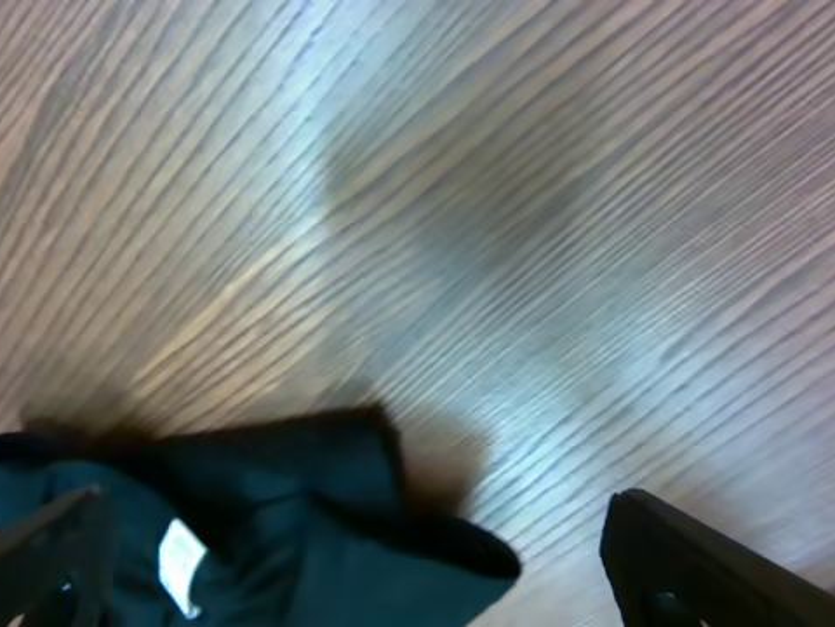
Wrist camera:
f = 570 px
(1) What is the remaining forward travel for the fingers to reach the white label at 180,547?
Solution: 15.0cm.
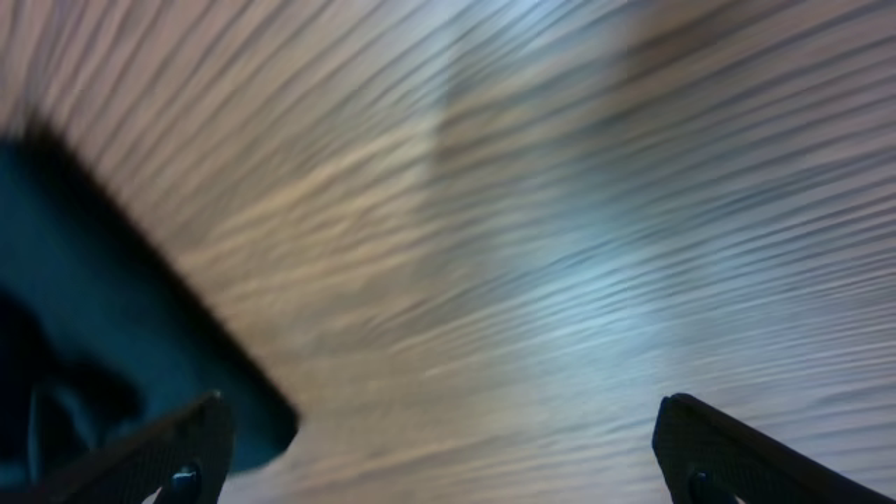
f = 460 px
(2) What is the remaining forward travel for the fingers to reach the smeared black cloth garment at 116,349?
Solution: 14.1cm.
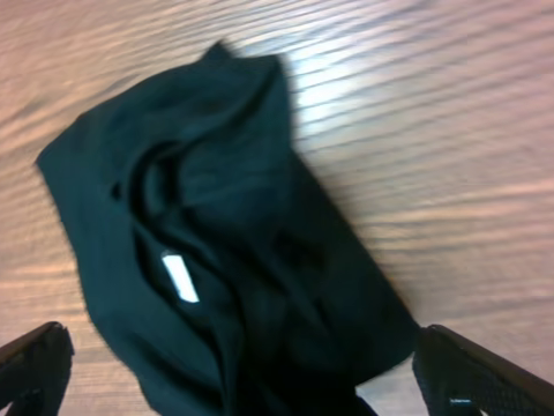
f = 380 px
(3) What is the remaining forward travel for the fingers to reach the smeared black cloth garment at 178,177?
Solution: 16.1cm.
